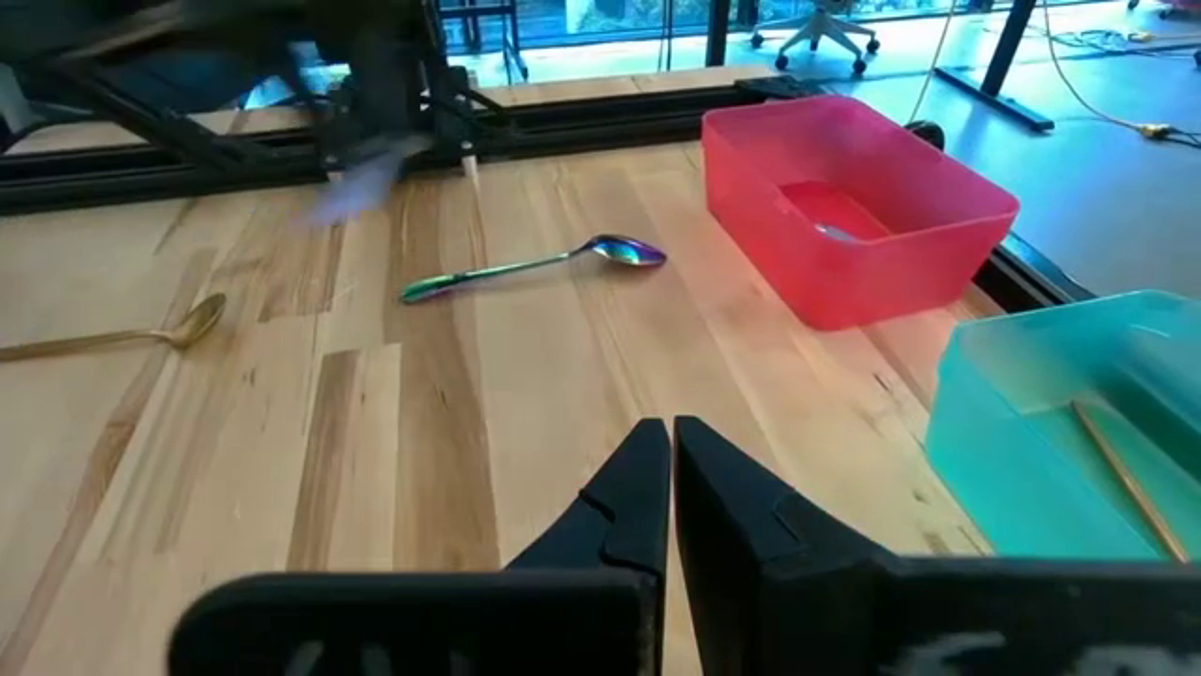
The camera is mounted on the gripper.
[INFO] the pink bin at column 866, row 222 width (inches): 7.7
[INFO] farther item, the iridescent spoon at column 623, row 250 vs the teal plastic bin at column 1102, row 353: iridescent spoon
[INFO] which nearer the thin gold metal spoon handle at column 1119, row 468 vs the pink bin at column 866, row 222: thin gold metal spoon handle
